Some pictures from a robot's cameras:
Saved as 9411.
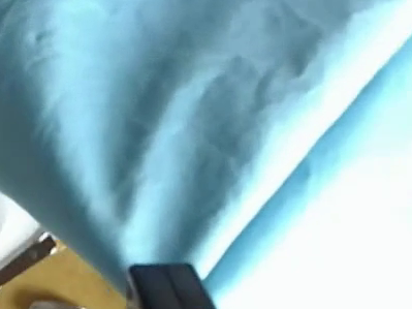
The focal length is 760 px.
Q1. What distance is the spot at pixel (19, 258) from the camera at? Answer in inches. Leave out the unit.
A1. 24.6

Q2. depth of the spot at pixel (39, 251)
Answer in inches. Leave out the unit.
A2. 24.1

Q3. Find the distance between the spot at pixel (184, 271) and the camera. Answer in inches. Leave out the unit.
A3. 6.4

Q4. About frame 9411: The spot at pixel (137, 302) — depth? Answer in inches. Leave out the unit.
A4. 5.9

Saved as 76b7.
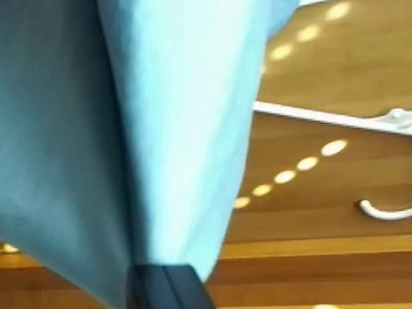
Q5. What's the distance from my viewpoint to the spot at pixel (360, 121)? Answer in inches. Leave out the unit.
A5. 25.1

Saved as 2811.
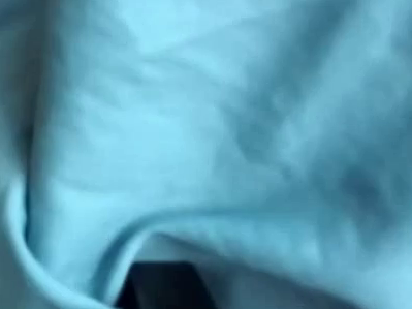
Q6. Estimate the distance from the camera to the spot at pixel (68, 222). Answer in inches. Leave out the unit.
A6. 6.0

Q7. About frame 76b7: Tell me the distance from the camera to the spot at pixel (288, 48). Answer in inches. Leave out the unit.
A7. 23.4

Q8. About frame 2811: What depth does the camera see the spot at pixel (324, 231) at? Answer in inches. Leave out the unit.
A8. 6.1

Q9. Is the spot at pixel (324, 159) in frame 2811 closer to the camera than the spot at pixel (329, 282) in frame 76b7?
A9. yes

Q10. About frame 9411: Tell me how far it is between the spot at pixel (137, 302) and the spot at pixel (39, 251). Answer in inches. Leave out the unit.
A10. 18.9

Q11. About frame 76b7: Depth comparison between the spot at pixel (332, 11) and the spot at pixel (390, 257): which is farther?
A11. spot at pixel (390, 257)

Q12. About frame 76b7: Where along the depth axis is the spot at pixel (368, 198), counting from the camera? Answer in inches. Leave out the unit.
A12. 27.7

